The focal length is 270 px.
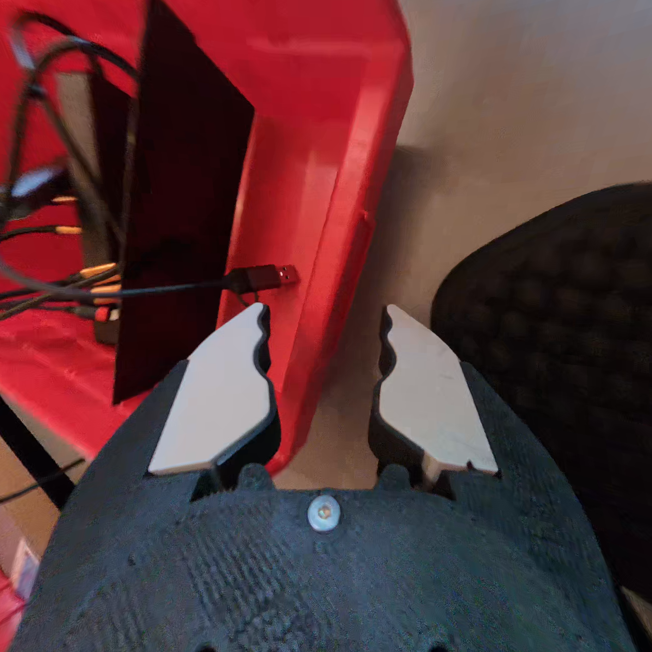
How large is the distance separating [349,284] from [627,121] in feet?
0.464

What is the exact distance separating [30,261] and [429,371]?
0.318 metres

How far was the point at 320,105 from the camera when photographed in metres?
0.148

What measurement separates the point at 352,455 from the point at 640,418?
0.151 meters

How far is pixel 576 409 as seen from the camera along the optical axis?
0.419 feet

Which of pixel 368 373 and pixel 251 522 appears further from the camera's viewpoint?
pixel 368 373

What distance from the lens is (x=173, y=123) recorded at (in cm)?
13.3

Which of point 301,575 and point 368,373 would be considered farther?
point 368,373

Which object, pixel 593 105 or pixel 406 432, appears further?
pixel 593 105

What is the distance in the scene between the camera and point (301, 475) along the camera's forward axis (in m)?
0.217

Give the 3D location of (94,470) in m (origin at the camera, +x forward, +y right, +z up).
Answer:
(0.060, -0.051, -0.032)

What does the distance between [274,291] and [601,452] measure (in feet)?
0.652

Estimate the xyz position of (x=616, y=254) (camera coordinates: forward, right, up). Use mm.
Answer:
(115, 122, 30)

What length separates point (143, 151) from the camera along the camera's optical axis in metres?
0.125

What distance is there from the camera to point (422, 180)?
155mm

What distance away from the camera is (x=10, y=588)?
33.0cm

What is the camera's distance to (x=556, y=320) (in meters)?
0.125
